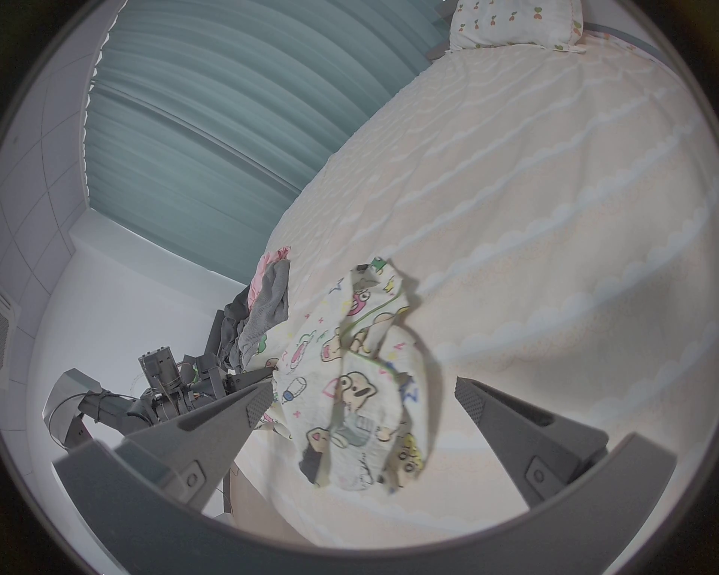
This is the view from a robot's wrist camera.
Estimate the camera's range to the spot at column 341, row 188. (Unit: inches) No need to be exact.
23 inches
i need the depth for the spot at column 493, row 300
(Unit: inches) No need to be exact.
6 inches
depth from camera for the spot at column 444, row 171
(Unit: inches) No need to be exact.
10 inches
